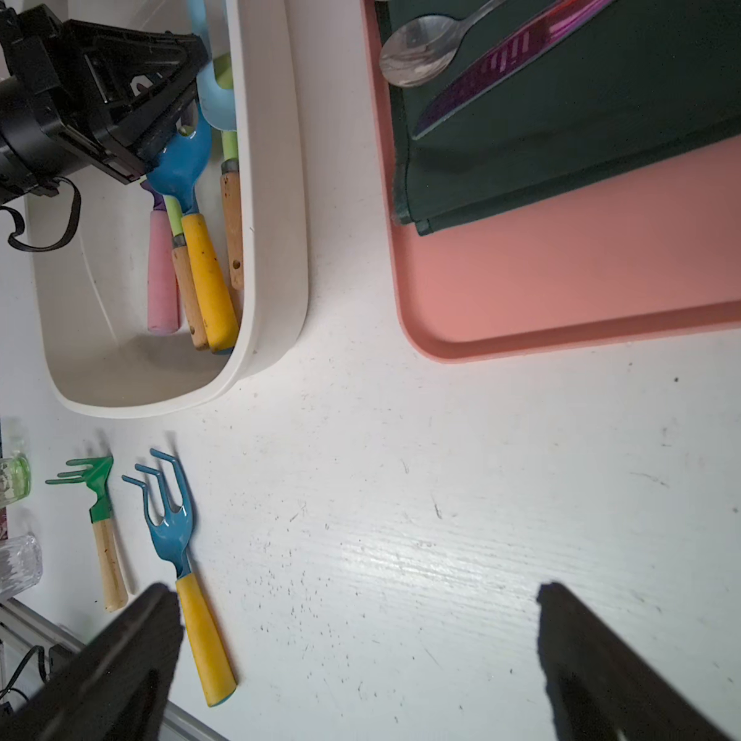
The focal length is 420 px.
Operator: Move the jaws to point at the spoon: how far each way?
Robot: About 1.4 in to the right and 5.1 in up.
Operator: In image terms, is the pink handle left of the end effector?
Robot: Yes.
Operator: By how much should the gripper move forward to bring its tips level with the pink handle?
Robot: The pink handle: 11.9 in.
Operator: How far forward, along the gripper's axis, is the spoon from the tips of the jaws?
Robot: The spoon is 8.6 in ahead.
